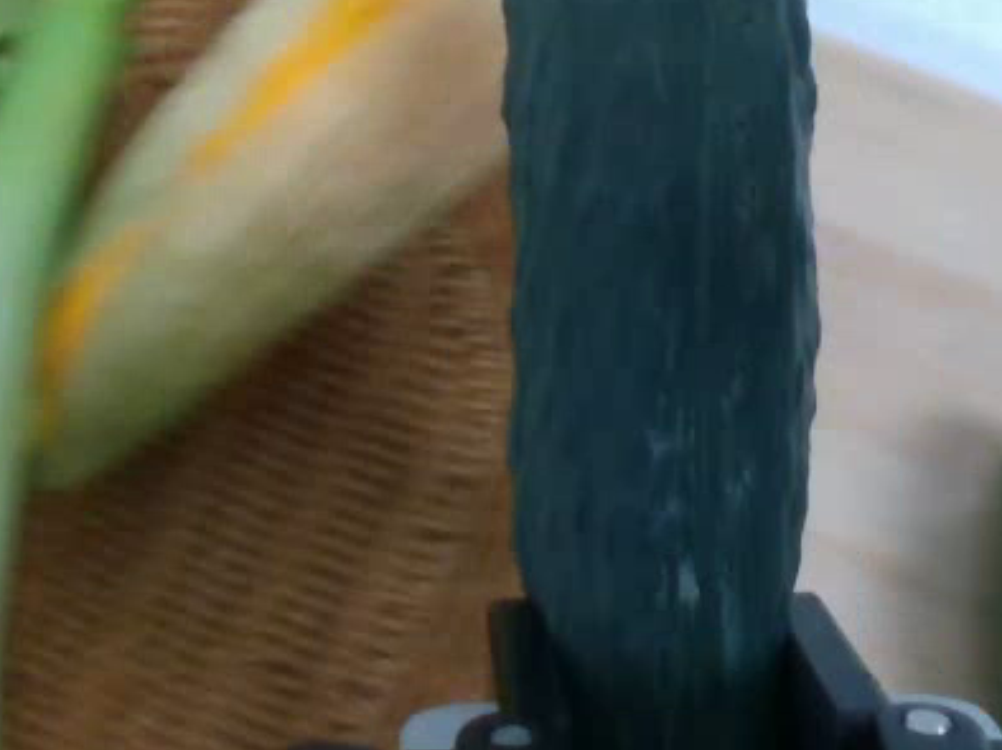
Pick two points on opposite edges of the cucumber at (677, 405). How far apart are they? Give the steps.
True span: about 3.5 cm
Opposite edges: (514, 408), (814, 403)
Span in the image = sqrt((814 - 514)^2 + (408 - 403)^2) = 300 px
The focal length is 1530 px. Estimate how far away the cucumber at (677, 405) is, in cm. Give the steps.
Distance = focal length * true span / span in the image = 1530 * 3.5 / 300 = 17.9 cm
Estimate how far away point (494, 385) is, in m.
0.376
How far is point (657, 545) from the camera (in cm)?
17.2
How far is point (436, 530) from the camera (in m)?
0.373
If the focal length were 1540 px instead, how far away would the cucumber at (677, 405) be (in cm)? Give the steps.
Distance = focal length * true span / span in the image = 1540 * 3.5 / 300 = 18.0 cm
